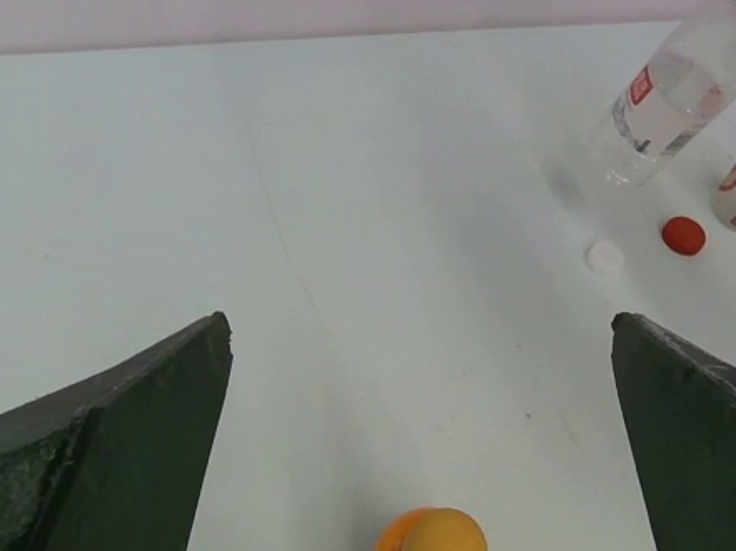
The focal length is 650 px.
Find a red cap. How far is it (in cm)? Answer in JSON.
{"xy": [683, 234], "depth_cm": 61.9}
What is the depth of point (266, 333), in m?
0.491
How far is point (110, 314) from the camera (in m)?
0.477
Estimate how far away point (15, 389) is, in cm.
43.3
